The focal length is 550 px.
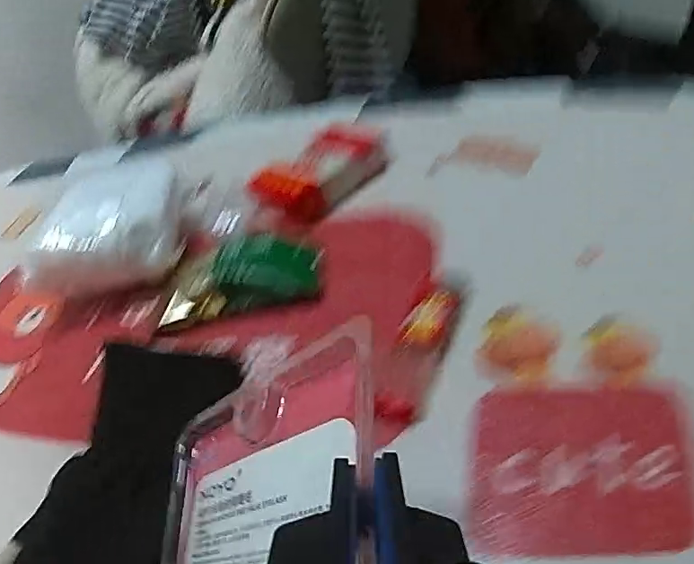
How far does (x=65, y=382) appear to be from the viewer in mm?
308

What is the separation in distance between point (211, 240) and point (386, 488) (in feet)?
0.891

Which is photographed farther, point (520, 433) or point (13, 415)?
point (13, 415)

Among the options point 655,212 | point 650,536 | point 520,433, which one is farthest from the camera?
point 655,212

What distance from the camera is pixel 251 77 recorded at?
62.9 cm

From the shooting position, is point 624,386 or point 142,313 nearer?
point 624,386

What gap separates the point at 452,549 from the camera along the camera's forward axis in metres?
0.089

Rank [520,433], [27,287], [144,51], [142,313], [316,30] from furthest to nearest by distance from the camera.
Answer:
[144,51] → [316,30] → [27,287] → [142,313] → [520,433]

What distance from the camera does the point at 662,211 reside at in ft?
0.969

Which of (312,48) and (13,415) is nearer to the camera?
(13,415)

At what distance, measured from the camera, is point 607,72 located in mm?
694

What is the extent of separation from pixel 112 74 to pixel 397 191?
2.410 feet

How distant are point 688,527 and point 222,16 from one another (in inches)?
30.57

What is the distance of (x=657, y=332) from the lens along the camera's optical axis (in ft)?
0.759

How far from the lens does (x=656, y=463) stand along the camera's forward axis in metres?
0.185

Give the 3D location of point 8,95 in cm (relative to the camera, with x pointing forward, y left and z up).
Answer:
(94.0, 69.2, 40.1)

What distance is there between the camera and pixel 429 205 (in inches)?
13.71

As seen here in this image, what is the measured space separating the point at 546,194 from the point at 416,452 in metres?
0.194

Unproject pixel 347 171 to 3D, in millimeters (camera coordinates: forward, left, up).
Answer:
(371, 0, 75)

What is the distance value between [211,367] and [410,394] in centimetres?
9.7

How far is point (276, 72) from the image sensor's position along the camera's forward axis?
0.635 m

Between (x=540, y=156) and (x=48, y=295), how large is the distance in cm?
38.2

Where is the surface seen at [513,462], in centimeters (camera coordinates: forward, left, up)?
(20.4, -6.6, -7.1)
